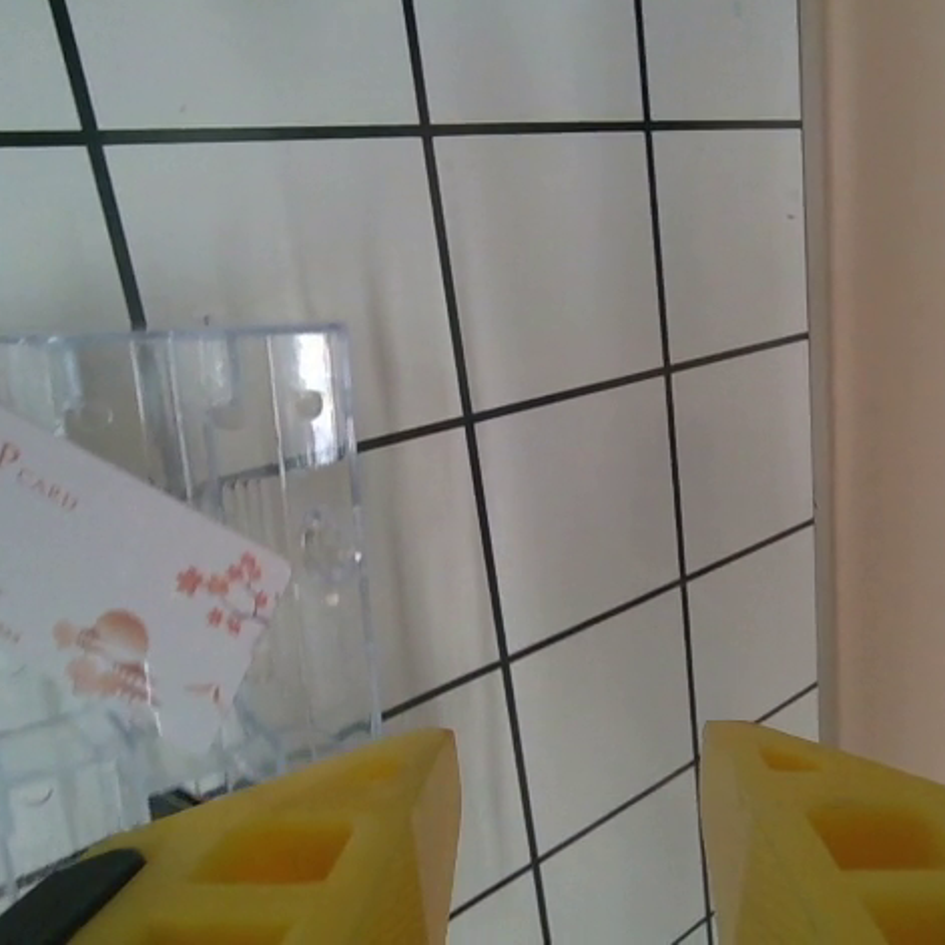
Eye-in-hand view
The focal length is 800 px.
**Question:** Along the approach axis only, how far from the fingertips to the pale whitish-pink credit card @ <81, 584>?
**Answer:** Around 74 mm to go.

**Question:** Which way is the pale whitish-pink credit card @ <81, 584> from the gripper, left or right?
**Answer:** Hmm, left.

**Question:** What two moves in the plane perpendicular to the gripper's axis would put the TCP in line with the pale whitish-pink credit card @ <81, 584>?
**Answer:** Move the gripper 107 mm to the left and 26 mm down.

